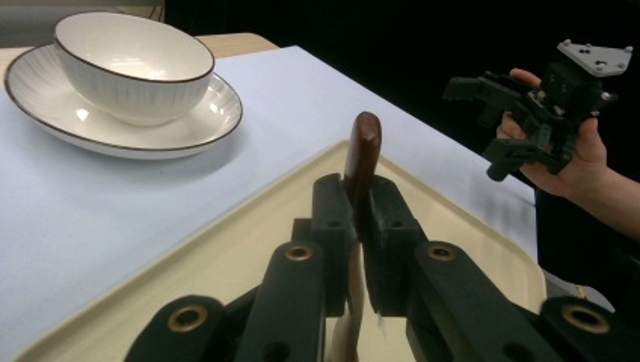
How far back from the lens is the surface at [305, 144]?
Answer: approx. 39.0 cm
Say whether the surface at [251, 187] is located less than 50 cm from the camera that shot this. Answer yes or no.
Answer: yes
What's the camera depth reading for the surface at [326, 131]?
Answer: approx. 42.9 cm
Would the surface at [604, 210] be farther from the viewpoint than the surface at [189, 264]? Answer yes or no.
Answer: yes
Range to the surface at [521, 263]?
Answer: approx. 36.5 cm
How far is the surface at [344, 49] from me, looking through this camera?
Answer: approx. 125.5 cm
